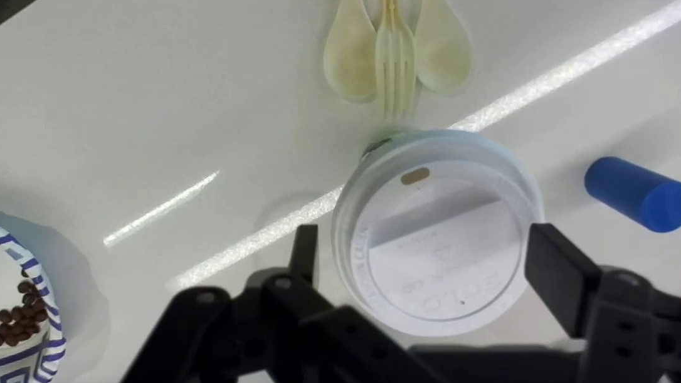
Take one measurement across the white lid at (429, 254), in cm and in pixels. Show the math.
Real size ≈ 8.4 cm
Edges: (411, 333), (458, 133)
Size in pixels = √((458 − 411)² + (333 − 133)²) = 205 px
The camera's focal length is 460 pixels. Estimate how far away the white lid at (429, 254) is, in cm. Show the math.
Depth = focal length × real size / size in pixels = 460 × 8.4 / 205 = 18.8 cm
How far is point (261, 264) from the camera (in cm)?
32.1
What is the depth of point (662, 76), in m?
0.28
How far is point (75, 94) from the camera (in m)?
0.29
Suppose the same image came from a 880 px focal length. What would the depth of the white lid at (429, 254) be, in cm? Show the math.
Depth = focal length × real size / size in pixels = 880 × 8.4 / 205 = 36.1 cm
